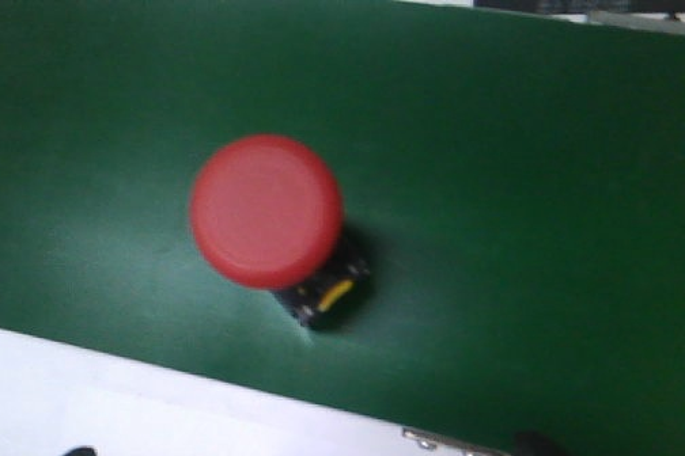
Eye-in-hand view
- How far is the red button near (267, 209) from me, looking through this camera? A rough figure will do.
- I'd estimate 16 cm.
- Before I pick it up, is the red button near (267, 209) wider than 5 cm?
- no
